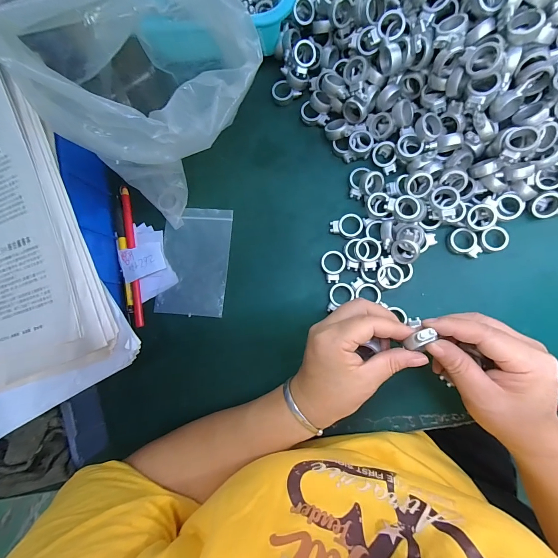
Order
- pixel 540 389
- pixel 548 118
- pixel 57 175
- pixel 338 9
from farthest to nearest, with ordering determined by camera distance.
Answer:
pixel 338 9, pixel 548 118, pixel 57 175, pixel 540 389

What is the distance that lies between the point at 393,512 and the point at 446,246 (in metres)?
0.243

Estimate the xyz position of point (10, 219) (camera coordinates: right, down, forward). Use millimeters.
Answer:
(-217, -48, 238)

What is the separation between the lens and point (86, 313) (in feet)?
0.746

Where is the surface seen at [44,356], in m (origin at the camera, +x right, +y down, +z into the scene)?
(-0.198, 0.065, 0.247)

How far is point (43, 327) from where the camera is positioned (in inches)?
9.35

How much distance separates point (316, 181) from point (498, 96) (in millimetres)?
182

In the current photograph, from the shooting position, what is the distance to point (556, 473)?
0.692 feet

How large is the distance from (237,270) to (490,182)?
27.3 cm

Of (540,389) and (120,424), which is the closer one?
(540,389)

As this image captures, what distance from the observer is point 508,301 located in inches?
11.73

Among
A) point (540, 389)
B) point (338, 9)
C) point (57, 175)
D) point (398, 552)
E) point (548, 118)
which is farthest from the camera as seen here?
point (338, 9)

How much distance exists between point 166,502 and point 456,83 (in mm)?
426

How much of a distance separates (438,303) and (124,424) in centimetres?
36.5

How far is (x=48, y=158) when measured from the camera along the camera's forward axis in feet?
0.766

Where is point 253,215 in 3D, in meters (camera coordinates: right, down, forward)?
(-0.030, -0.074, 0.339)

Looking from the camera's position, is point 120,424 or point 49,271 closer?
point 49,271

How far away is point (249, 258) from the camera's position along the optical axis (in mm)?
336

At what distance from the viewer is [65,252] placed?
8.99 inches

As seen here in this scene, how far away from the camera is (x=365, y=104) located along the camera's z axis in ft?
0.987

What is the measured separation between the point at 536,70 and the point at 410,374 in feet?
0.990

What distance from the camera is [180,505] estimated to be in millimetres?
219
